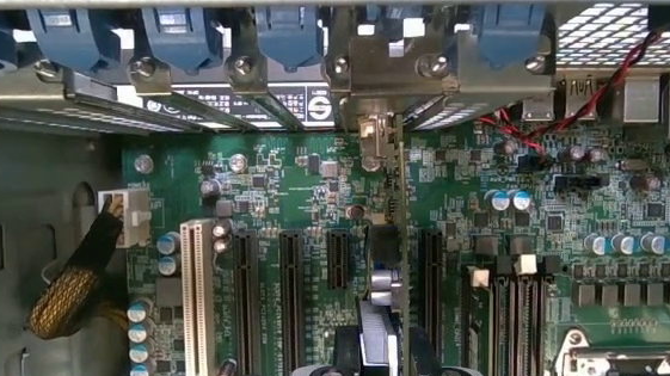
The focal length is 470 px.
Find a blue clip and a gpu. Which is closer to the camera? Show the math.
Blue clip: pixel (280, 30), depth ≈ 8.3 cm
Gpu: pixel (379, 346), depth ≈ 13.0 cm
Depths: 8.3 < 13.0
Closer: blue clip
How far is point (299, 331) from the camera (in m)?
0.21
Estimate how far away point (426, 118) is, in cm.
14.6
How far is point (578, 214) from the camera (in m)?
0.21
